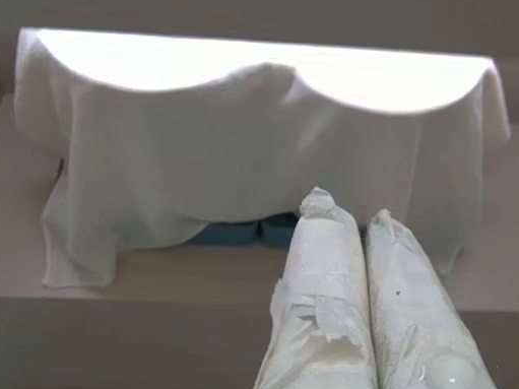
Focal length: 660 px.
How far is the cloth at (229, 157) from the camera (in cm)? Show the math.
True size ≈ 47.1 cm
Opposite edges: (66, 157), (482, 157)
Size in the image = 482 - 66 = 416 px
Distance = focal length · true size / size in the image = 660 · 47.1 / 416 = 74.7 cm
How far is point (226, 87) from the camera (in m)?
0.68
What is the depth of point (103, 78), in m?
0.67
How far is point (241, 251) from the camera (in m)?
0.86
